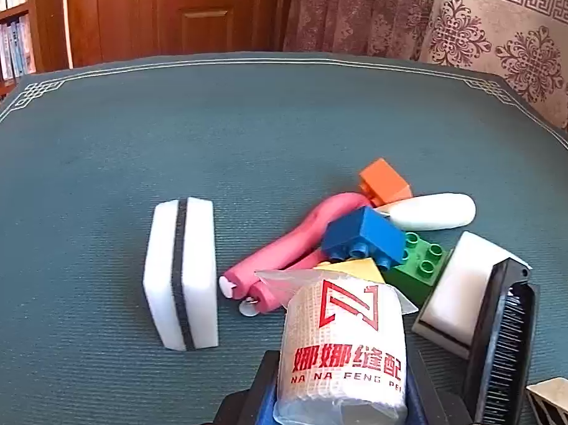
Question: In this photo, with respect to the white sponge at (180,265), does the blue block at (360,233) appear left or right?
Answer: right

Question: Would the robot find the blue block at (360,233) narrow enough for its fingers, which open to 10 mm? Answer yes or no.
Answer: no

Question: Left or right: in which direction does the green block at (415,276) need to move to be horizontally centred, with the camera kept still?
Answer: left

